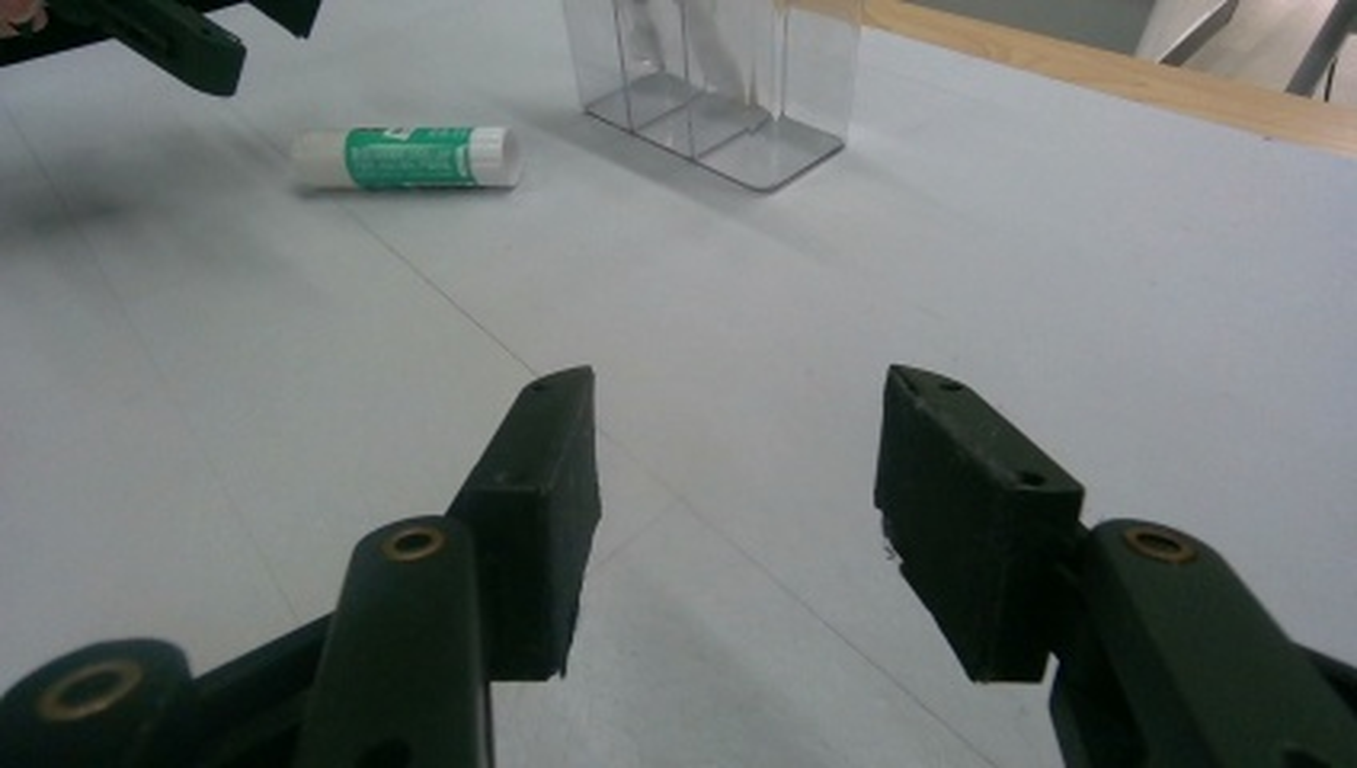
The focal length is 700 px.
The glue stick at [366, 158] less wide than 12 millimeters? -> No.
